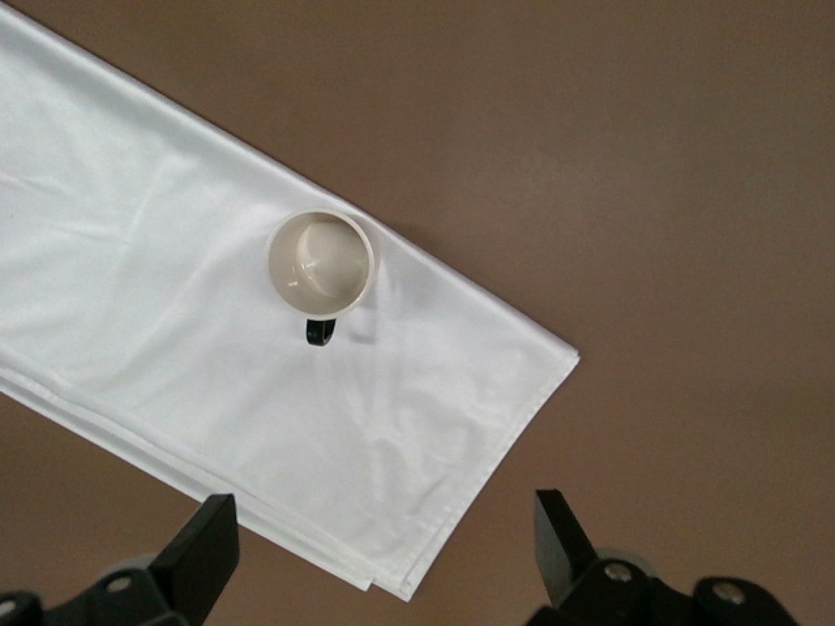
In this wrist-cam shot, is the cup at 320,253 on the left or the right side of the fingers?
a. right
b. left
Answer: b
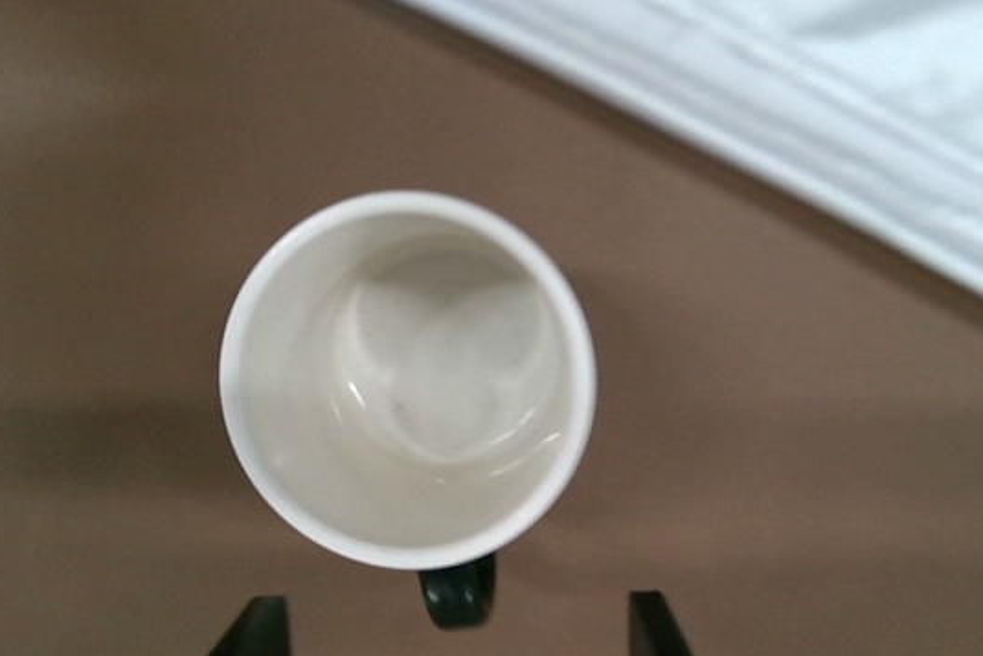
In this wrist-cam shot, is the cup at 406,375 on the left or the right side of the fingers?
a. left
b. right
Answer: a
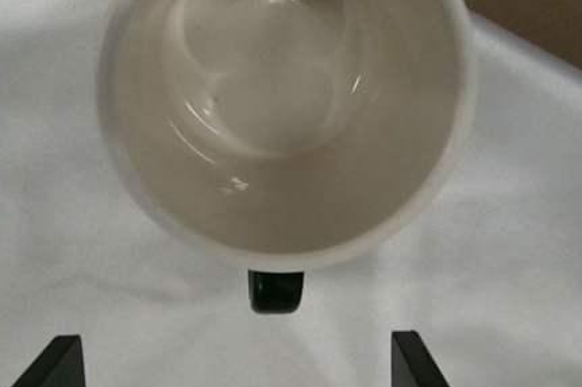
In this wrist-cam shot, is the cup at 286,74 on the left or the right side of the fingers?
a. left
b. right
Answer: b
